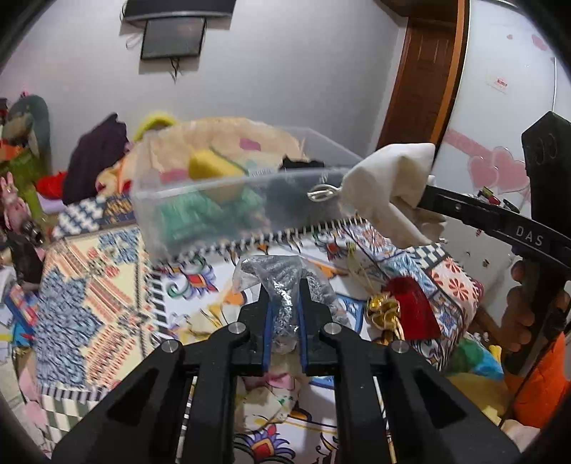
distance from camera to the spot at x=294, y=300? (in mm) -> about 110 millimeters
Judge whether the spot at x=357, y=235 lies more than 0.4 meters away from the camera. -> no
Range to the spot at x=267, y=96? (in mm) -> about 1446 millimeters
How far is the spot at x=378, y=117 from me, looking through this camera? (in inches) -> about 80.8 inches
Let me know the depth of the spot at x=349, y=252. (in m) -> about 0.232 meters
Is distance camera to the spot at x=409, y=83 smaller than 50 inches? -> no
